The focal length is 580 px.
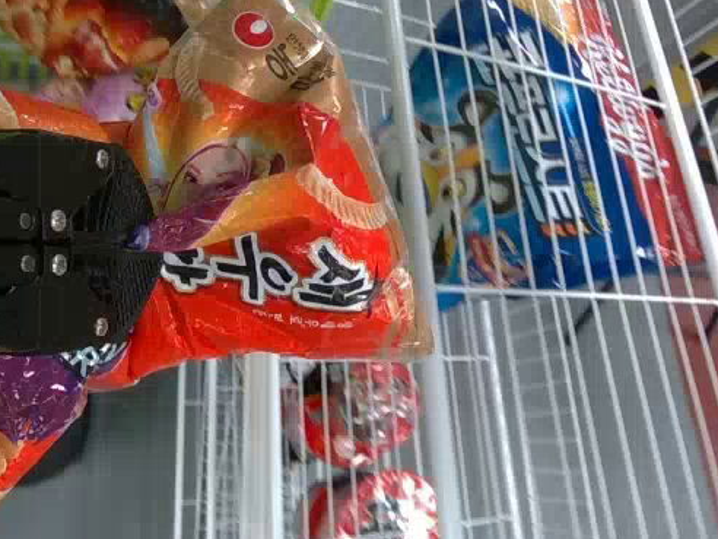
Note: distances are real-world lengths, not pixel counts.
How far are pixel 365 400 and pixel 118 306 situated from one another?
513mm

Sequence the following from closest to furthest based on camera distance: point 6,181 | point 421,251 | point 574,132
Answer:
point 6,181
point 421,251
point 574,132

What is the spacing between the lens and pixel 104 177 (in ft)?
0.49

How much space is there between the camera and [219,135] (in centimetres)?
20.3

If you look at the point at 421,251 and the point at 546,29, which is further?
the point at 546,29

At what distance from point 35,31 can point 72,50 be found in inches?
0.89

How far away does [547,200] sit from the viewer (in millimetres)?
444

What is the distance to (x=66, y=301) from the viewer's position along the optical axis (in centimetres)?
13.1

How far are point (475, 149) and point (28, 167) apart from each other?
16.04 inches

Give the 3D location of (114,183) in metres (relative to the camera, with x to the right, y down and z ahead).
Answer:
(-0.068, -0.024, 0.157)

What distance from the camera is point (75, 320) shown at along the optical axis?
133 mm

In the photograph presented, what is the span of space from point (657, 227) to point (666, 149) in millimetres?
67

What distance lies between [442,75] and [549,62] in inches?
3.75

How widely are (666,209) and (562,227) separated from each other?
0.261 feet

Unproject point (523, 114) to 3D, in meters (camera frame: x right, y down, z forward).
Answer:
(0.131, -0.124, 0.456)

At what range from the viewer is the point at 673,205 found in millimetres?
438

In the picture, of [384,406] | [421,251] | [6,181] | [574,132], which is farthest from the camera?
[384,406]

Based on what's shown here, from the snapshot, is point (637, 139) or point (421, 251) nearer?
point (421, 251)

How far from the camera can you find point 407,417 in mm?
642

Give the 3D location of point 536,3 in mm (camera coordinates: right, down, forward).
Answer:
(146, -220, 463)

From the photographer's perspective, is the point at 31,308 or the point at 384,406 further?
the point at 384,406

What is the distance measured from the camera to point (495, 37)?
46.6 centimetres

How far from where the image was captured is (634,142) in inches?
17.58
